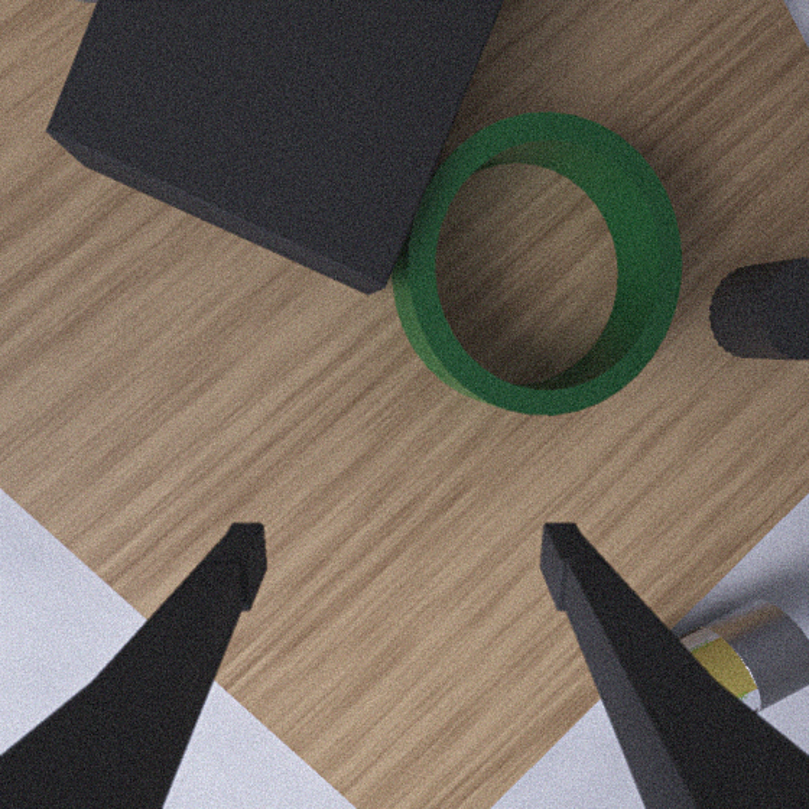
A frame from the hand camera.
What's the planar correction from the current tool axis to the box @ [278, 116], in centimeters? 3.3 left, 9.6 up
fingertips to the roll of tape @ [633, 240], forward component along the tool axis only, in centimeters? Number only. 9.1
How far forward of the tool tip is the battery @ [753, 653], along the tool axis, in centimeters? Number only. 5.9
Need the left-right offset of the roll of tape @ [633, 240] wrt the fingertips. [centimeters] 7.9 right
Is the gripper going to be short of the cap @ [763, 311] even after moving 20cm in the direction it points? no
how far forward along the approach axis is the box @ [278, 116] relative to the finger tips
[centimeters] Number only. 5.1
